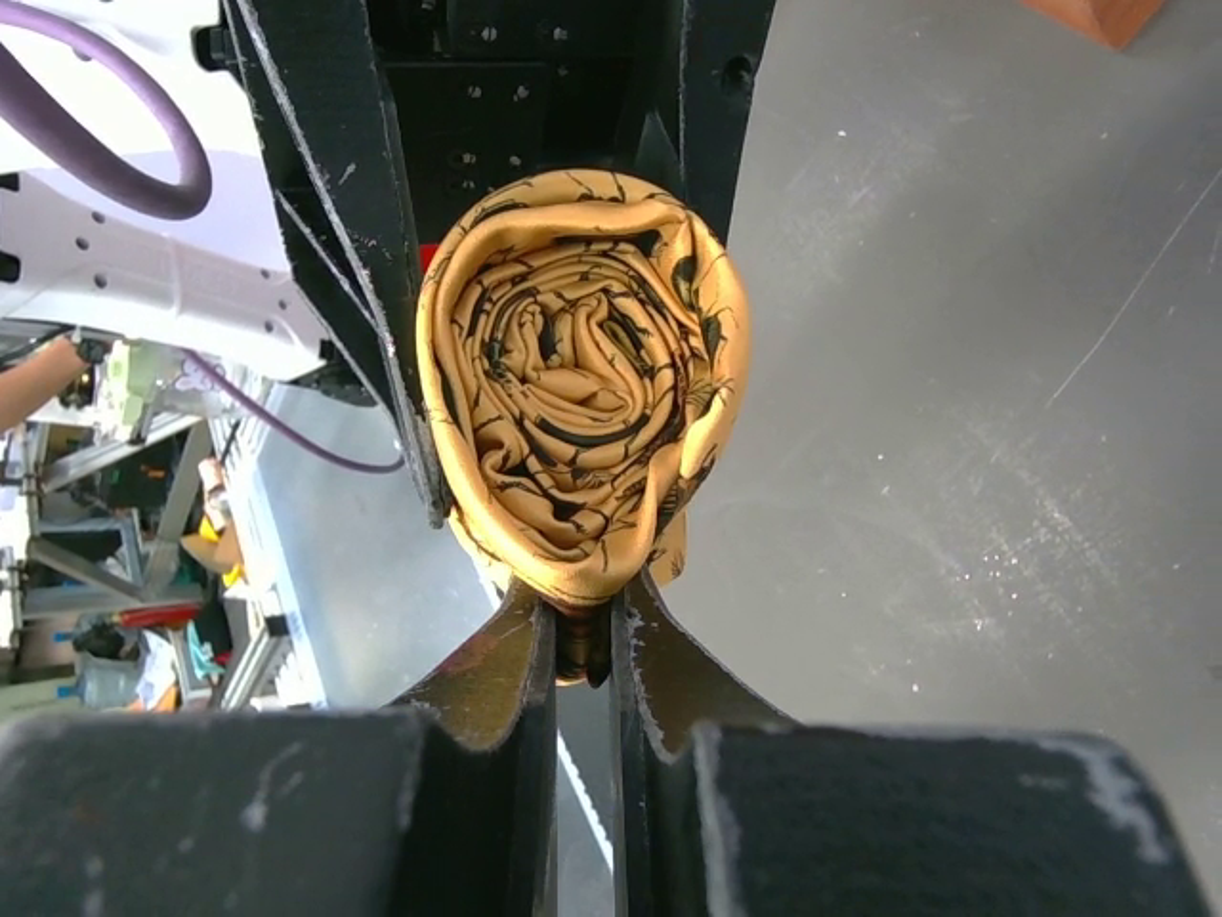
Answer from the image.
**Question:** Where along the depth axis is the fabric at (583, 329), counting from the camera in cm?
**Answer:** 13.3 centimeters

**Question:** What does the fabric at (583, 329) measure across in cm?
**Answer:** 5.1 centimeters

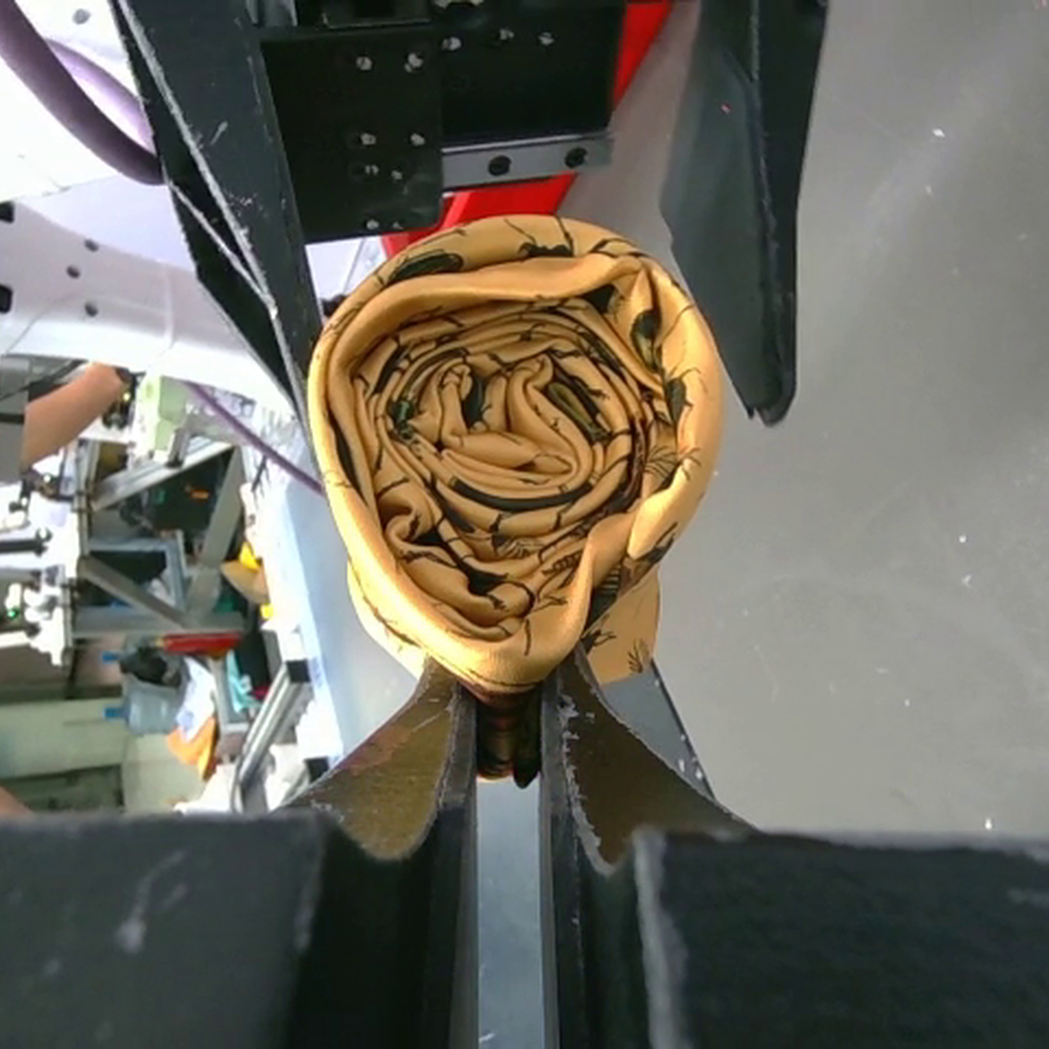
**Question:** Where along the depth axis is the fabric at (512, 387), counting from the camera in cm?
**Answer:** 13.1 centimeters

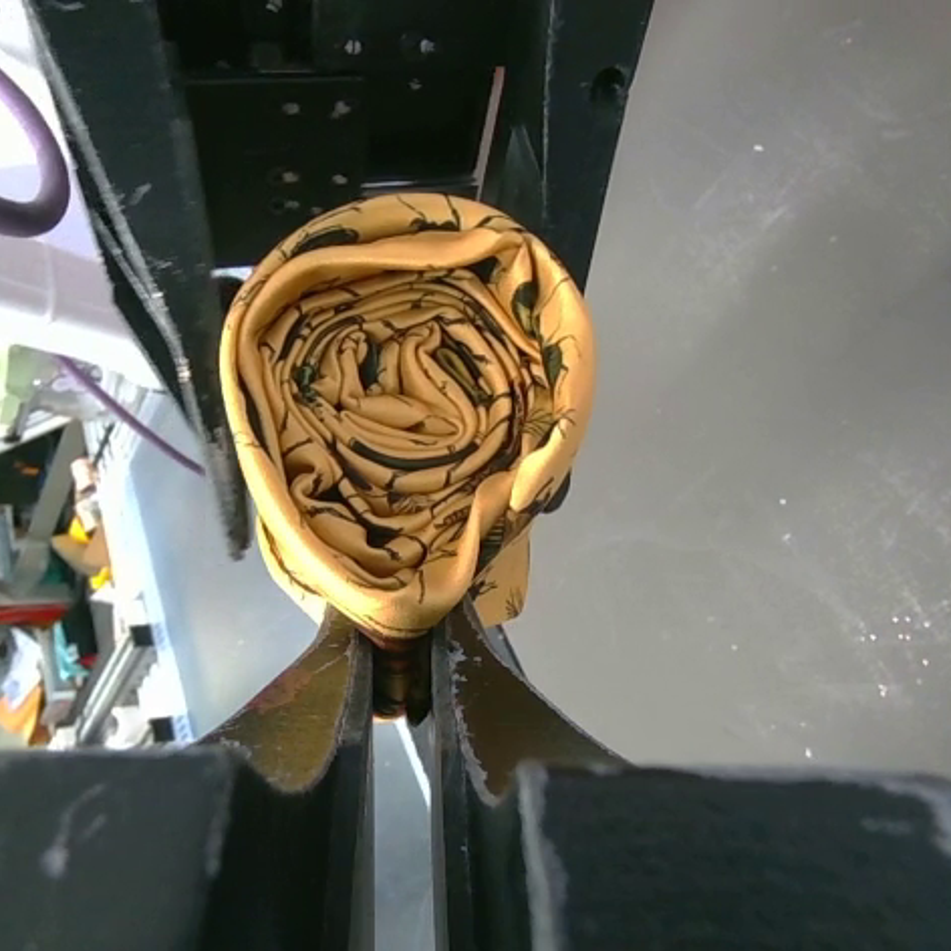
**Question:** Where along the depth axis is the fabric, counting from the camera in cm?
**Answer:** 13.2 centimeters

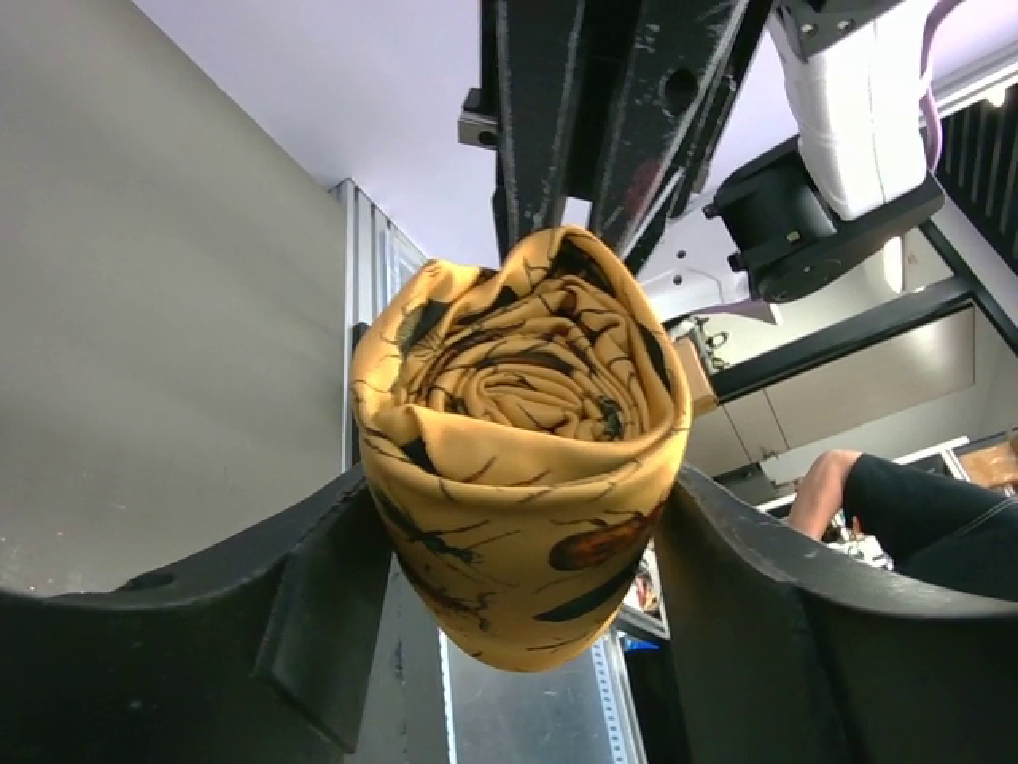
**Question:** Where along the depth axis is the fabric at (520, 393), counting from the camera in cm?
**Answer:** 11.5 centimeters

